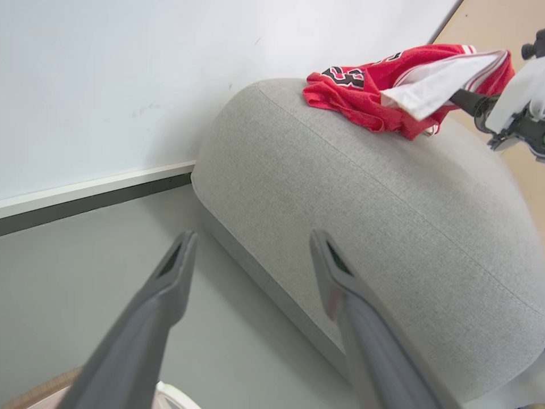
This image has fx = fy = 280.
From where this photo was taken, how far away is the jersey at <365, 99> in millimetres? 396
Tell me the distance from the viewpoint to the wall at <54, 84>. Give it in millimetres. 327
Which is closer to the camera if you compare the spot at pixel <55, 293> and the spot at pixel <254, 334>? spot at pixel <55, 293>
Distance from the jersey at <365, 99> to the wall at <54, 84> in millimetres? 411
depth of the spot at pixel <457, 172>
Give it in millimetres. 430
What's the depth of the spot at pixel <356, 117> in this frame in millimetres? 409
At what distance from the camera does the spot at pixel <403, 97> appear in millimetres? 375
